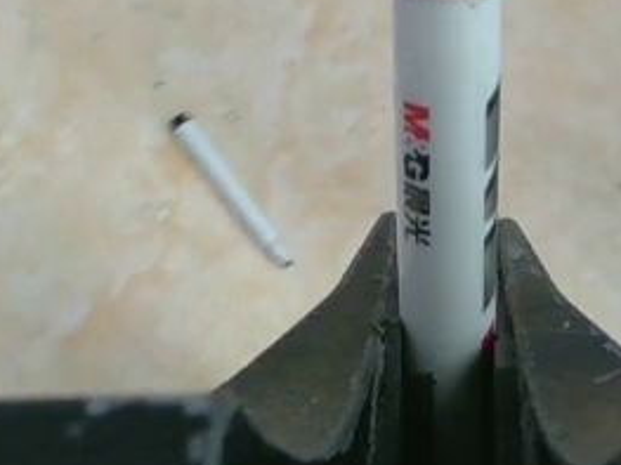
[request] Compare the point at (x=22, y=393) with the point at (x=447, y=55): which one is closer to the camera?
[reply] point at (x=447, y=55)
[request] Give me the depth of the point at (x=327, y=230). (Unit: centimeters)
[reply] 43.7
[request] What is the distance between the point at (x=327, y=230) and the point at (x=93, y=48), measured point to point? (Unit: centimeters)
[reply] 13.5
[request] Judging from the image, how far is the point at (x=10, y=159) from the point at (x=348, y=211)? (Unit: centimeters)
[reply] 14.9
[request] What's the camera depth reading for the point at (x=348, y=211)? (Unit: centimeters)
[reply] 44.2
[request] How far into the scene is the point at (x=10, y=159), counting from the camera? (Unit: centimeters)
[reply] 40.9
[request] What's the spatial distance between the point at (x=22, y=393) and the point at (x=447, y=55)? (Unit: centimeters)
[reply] 33.8
